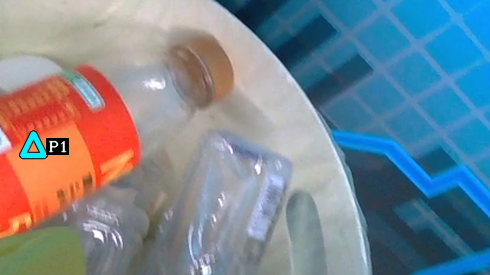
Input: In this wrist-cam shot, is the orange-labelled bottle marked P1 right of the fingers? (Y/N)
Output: N
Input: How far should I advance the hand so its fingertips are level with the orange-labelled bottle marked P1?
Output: 3.3 inches
